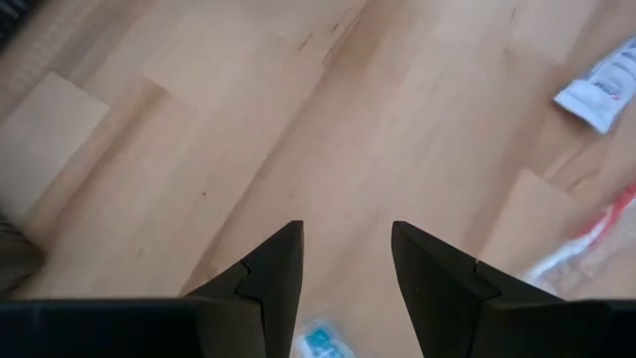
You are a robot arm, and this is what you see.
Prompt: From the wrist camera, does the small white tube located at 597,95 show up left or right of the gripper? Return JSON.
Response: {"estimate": "right"}

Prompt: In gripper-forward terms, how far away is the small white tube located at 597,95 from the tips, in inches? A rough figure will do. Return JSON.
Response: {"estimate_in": 4}

